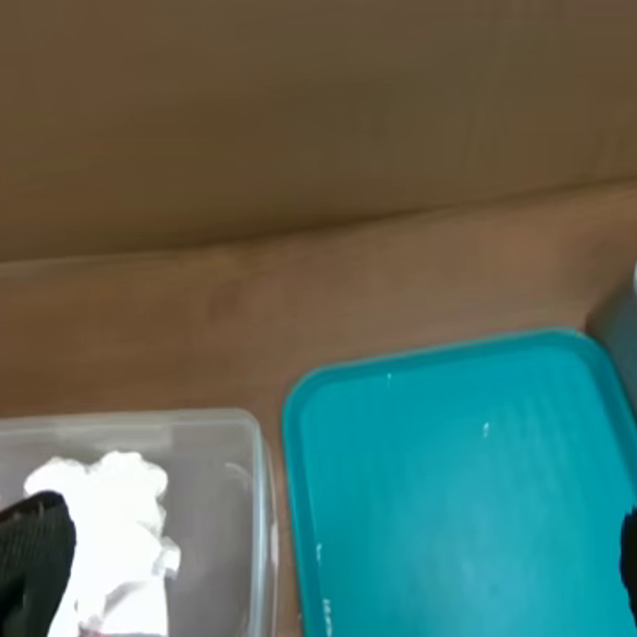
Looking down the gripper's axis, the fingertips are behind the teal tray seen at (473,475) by 316 mm.
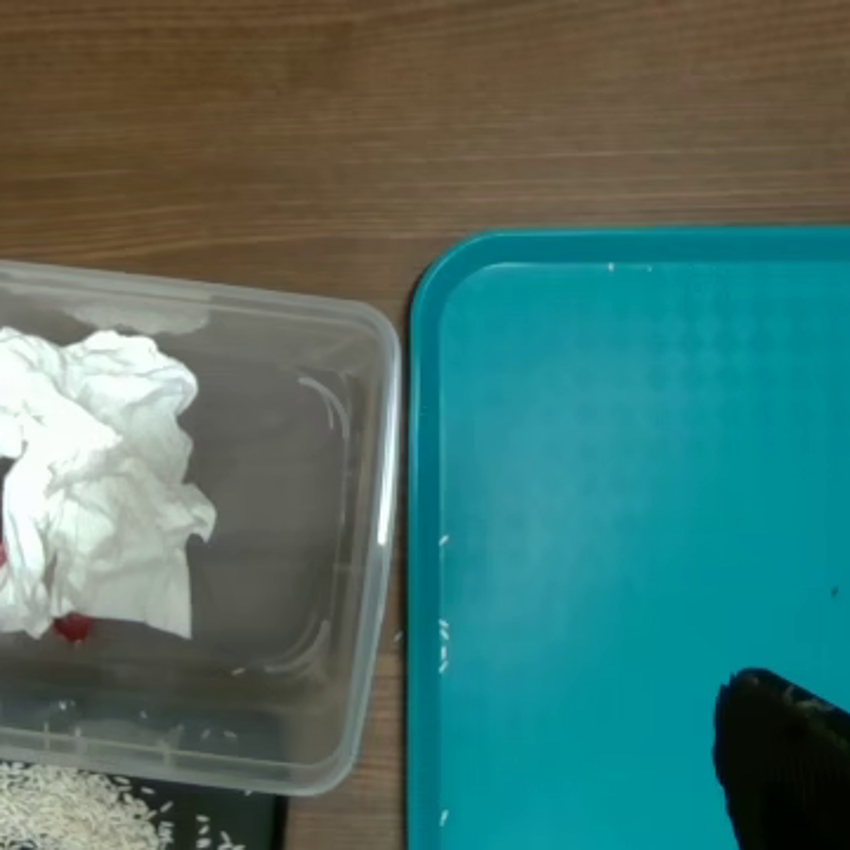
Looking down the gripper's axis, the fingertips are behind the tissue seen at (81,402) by 248 mm.
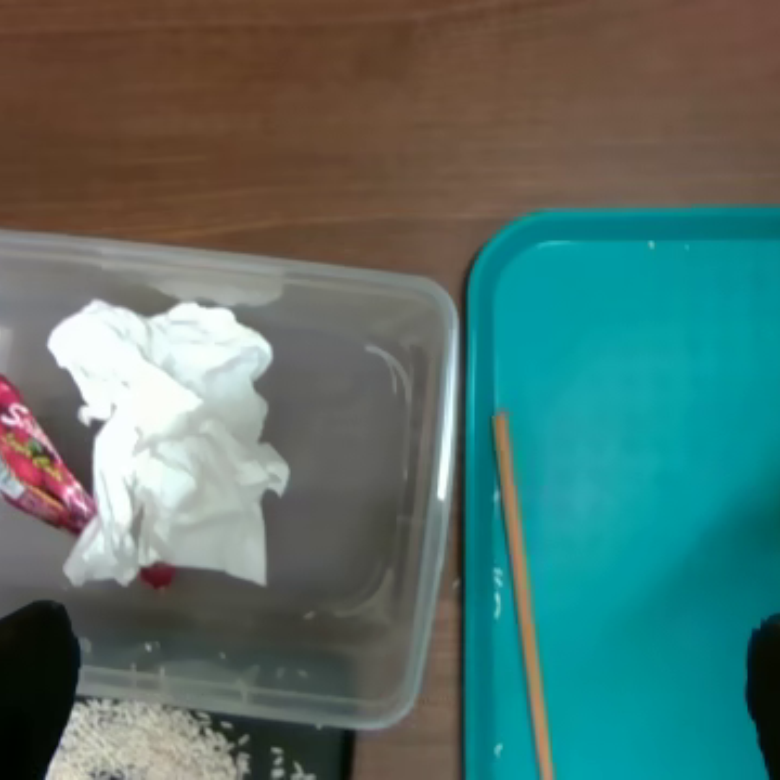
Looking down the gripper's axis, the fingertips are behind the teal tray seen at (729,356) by 284 mm.
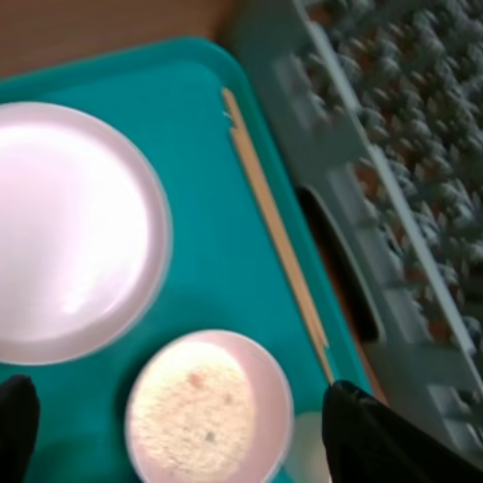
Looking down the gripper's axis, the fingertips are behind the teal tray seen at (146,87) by 315 mm.
